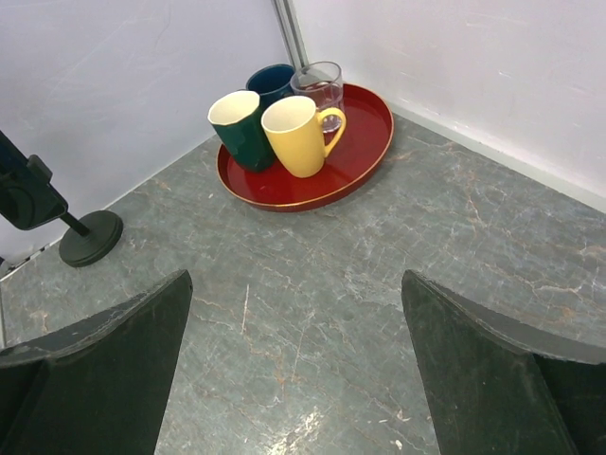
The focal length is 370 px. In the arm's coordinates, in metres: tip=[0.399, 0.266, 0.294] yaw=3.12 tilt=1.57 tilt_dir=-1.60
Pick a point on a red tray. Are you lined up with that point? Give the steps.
Red tray: at (272, 190)
Where the gripper would land if it went straight down: (365, 430)
Offset right in the picture ≈ -0.105 m
Offset up in the picture ≈ 0.347 m
Picture right, in the arm's axes = (cos(yaw), sin(yaw)) = (cos(3.12), sin(3.12)) = (-1.000, 0.022)
Picture up, in the arm's axes = (-sin(yaw), cos(yaw)) = (-0.022, -1.000)
Move = offset right × picture right + offset up × picture up = -0.105 × (-1.000, 0.022) + 0.347 × (-0.022, -1.000) = (0.097, -0.349) m
Goal = tip + move = (0.399, 0.266) + (0.097, -0.349) = (0.496, -0.083) m
Length of the move = √(0.097² + (-0.349)²) = 0.362 m
Lined up (within 0.02 m)? 0.362 ≥ 0.02, so no
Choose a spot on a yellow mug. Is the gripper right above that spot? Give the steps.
Yellow mug: at (291, 122)
Where the gripper would land if it went straight down: (365, 430)
Offset right in the picture ≈ -0.049 m
Offset up in the picture ≈ 0.374 m
Picture right, in the arm's axes = (cos(yaw), sin(yaw)) = (cos(3.12), sin(3.12)) = (-1.000, 0.022)
Picture up, in the arm's axes = (-sin(yaw), cos(yaw)) = (-0.022, -1.000)
Move = offset right × picture right + offset up × picture up = -0.049 × (-1.000, 0.022) + 0.374 × (-0.022, -1.000) = (0.041, -0.375) m
Goal = tip + move = (0.399, 0.266) + (0.041, -0.375) = (0.440, -0.109) m
Length of the move = √(0.041² + (-0.375)²) = 0.377 m
Lined up (within 0.02 m)? 0.377 ≥ 0.02, so no
